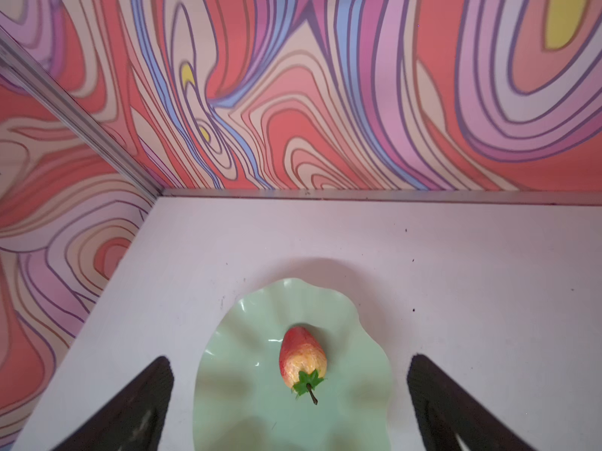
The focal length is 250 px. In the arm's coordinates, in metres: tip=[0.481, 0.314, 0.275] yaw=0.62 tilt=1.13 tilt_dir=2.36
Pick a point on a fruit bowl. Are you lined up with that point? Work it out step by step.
Fruit bowl: pixel (249, 414)
Where the gripper would land if lowered straight down: (358, 402)
Offset right in the picture ≈ -0.140 m
Offset up in the picture ≈ -0.007 m
Picture right, in the arm's axes = (cos(yaw), sin(yaw)) = (cos(0.62), sin(0.62)) = (0.814, 0.581)
Picture up, in the arm's axes = (-sin(yaw), cos(yaw)) = (-0.581, 0.814)
Move = offset right * picture right + offset up * picture up = -0.140 * (0.814, 0.581) + (-0.007) * (-0.581, 0.814) = (-0.110, -0.087) m
Target = tip + move = (0.481, 0.314) + (-0.110, -0.087) = (0.371, 0.227) m
Distance to move = sqrt((-0.110)^2 + (-0.087)^2) = 0.140 m
Lined up (within 0.02 m)? 0.140 >= 0.02, so no
